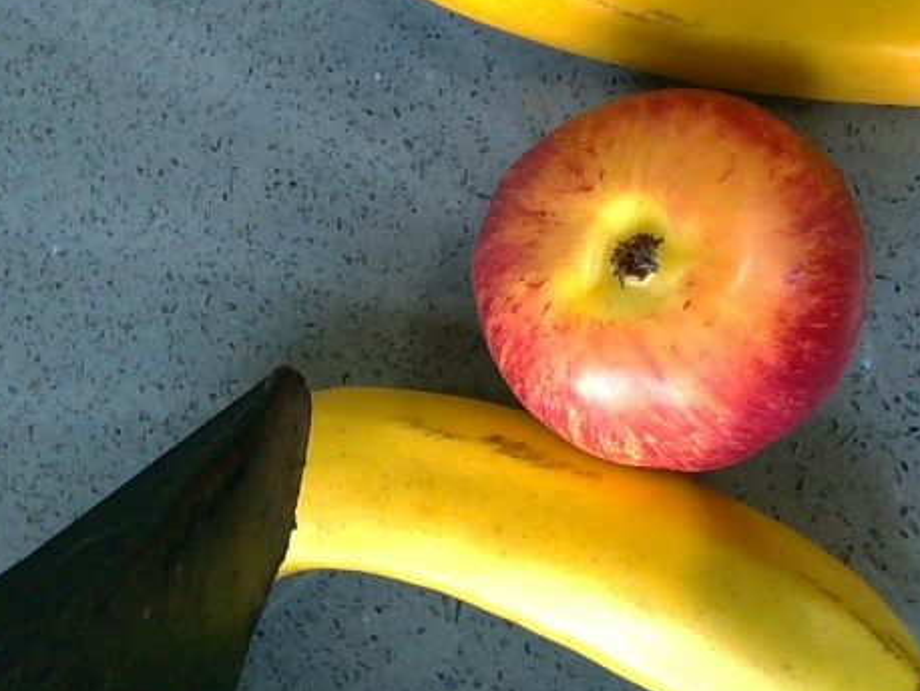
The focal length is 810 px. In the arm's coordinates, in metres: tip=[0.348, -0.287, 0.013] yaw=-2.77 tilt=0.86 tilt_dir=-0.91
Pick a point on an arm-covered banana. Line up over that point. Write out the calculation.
Arm-covered banana: pixel (575, 529)
Spot straight below the gripper: (653, 410)
Offset right in the picture ≈ -0.019 m
Offset up in the picture ≈ -0.019 m
Picture right, in the arm's axes = (cos(yaw), sin(yaw)) = (cos(-2.77), sin(-2.77)) = (-0.932, -0.363)
Picture up, in the arm's axes = (-sin(yaw), cos(yaw)) = (0.363, -0.932)
Move = offset right * picture right + offset up * picture up = -0.019 * (-0.932, -0.363) + (-0.019) * (0.363, -0.932) = (0.011, 0.025) m
Goal = tip + move = (0.348, -0.287) + (0.011, 0.025) = (0.359, -0.262) m
Length of the move = sqrt(0.011^2 + 0.025^2) = 0.027 m
Lined up before the move (within 0.02 m)? 0.027 >= 0.02, so no
